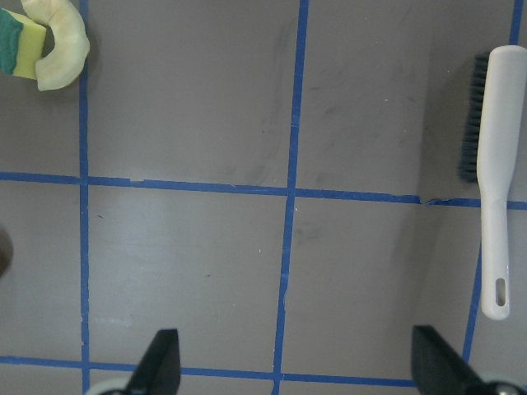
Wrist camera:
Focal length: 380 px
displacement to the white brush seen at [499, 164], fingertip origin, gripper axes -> right: 224 mm, up: 68 mm, forward: 237 mm
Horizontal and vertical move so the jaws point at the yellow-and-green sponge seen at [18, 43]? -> left: 266 mm, up: 192 mm
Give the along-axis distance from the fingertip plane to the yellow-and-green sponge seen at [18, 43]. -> approximately 246 mm
